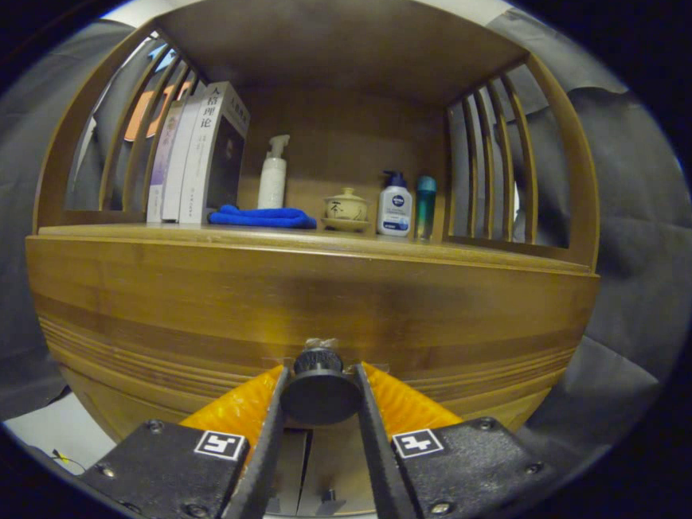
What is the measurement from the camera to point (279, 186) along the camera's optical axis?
43.6cm

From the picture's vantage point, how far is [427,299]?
0.15 meters

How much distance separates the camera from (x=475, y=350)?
6.44 inches

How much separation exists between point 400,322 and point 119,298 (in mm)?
191

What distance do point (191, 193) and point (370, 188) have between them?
344 millimetres

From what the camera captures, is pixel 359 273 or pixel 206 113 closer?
pixel 359 273

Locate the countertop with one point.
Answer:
[141,232]

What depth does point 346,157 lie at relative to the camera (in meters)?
0.50

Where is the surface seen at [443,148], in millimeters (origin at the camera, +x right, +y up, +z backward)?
(231, 293, -507)

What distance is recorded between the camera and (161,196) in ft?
0.97

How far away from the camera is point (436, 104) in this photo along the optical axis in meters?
0.48

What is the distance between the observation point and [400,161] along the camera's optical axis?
1.689ft

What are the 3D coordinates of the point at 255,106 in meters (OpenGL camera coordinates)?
(-0.190, 0.395, -0.443)

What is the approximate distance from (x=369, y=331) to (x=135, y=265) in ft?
0.51

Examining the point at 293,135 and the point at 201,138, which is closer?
the point at 201,138

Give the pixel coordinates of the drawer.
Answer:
(164,311)

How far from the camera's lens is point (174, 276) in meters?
0.13

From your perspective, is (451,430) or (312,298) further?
(312,298)

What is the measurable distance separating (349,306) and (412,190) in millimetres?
448
